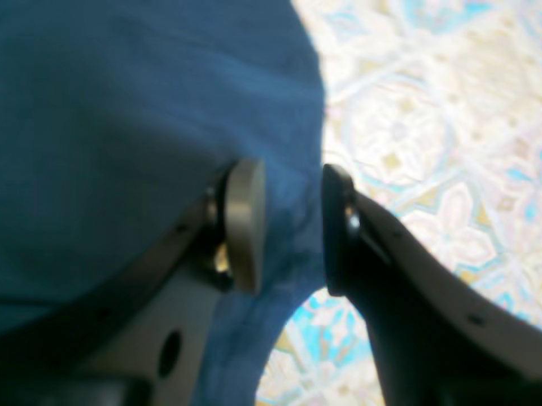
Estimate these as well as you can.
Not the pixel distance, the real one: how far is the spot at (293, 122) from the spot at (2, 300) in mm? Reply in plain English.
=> I'd say 205 mm.
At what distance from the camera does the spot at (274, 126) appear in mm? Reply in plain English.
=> The spot at (274, 126) sits about 202 mm away.
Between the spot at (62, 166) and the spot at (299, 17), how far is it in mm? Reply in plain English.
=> They're about 196 mm apart.
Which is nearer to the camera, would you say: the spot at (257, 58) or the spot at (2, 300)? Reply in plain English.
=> The nearer one is the spot at (2, 300).
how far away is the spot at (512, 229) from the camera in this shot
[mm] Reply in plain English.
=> 234 mm or so.
